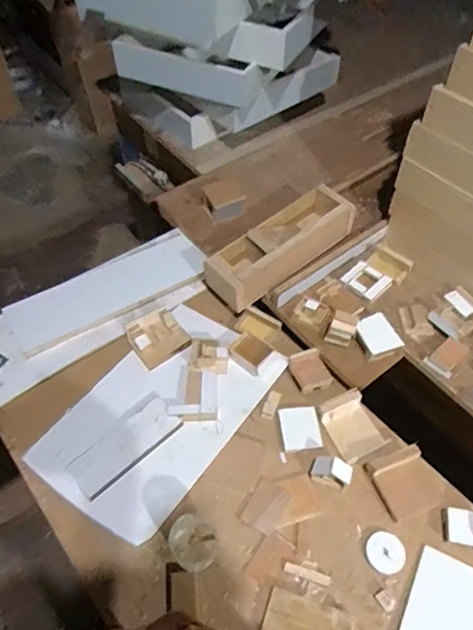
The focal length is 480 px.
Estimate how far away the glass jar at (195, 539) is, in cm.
68.4
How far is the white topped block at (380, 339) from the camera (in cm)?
88.8
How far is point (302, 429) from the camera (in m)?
0.812
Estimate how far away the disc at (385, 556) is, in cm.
70.6
